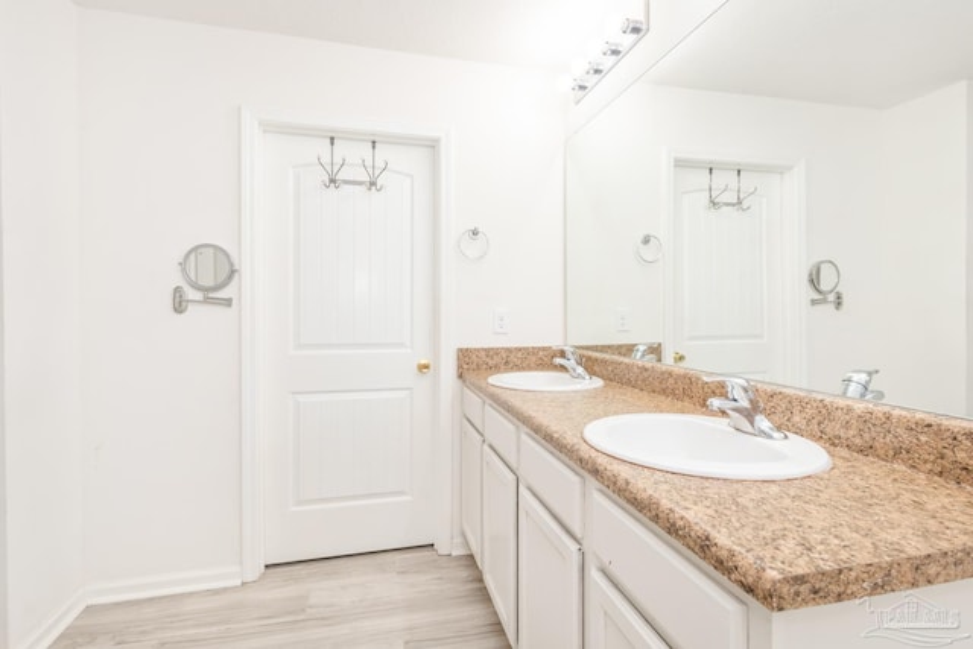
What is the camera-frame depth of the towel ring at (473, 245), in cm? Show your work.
Edges: (473, 226), (473, 260)
Physical span parallel to the image plane ~ 16.0 cm
Span in pixels = 260 - 226 = 34 px
Focal length ~ 460 px
Depth = focal length * physical span / span in pixels = 460 * 16.0 / 34 = 216.5 cm
